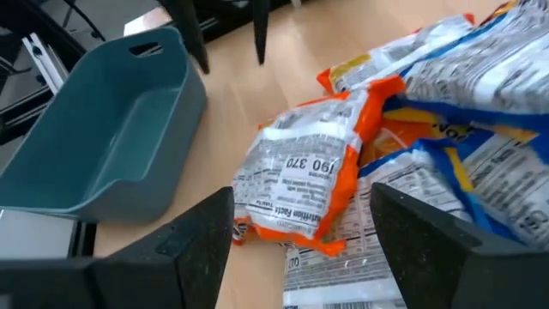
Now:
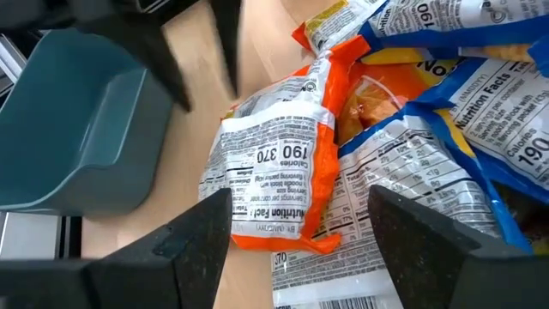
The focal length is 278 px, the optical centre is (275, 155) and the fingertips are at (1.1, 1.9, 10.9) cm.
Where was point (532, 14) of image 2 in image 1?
[534, 110]
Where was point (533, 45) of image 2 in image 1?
[536, 136]
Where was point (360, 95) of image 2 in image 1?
[378, 146]
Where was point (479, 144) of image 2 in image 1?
[486, 208]
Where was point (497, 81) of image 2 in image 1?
[503, 155]
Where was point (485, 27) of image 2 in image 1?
[494, 112]
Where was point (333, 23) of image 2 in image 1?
[356, 74]
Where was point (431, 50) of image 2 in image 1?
[446, 116]
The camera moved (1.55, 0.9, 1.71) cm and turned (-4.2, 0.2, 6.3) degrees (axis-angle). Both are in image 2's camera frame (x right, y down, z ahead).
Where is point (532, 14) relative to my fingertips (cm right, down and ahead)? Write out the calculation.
Same point in image 1: (534, 110)
Lens distortion: small
Without the rotation = (534, 110) rotated by (4.2, -0.2, -6.3) degrees = (529, 60)
Disparity in y = 60 − 14 = 46 px
Pixels from centre = 60 − 155 = -95 px
Depth = (focal length × move down − pixels from centre × move ahead) / disparity = (278 × 0.9 − (-95) × 1.71) / 46 = (250.2 − (-162.45)) / 46 = 412.65 / 46 = 9.0 cm
Right of the camera = (x − centre x) × depth / focal length = (532 − 275) × 9.0 / 278 = 8.3 cm
Down from the camera = (y − centre y) × depth / focal length = (14 − 155) × 9.0 / 278 = -4.6 cm
Offset = (right, down, depth) − fingertips = (8.3, -4.6, 9.0) − (1.1, 1.9, 10.9) = (7.2, -6.5, -1.9) cm
If I closed now, would that point be between the fingertips? no
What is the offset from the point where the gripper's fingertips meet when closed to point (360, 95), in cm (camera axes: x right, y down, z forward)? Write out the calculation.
Same point in image 1: (378, 146)
Lens distortion: small
Without the rotation = (378, 146) rotated by (4.2, -0.2, -6.3) degrees = (375, 114)
Disparity in y = 114 − 95 = 19 px
Pixels from centre = 114 − 155 = -41 px
Depth = (focal length × move down − pixels from centre × move ahead) / disparity = (278 × 0.9 − (-41) × 1.71) / 19 = (250.2 − (-70.11)) / 19 = 320.31 / 19 = 16.9 cm
Right of the camera = (x − centre x) × depth / focal length = (360 − 275) × 16.9 / 278 = 5.2 cm
Down from the camera = (y − centre y) × depth / focal length = (95 − 155) × 16.9 / 278 = -3.6 cm
Offset = (right, down, depth) − fingertips = (5.2, -3.6, 16.9) − (1.1, 1.9, 10.9) = (4.1, -5.5, 6.0) cm
If I closed now, would that point be between the fingertips? no
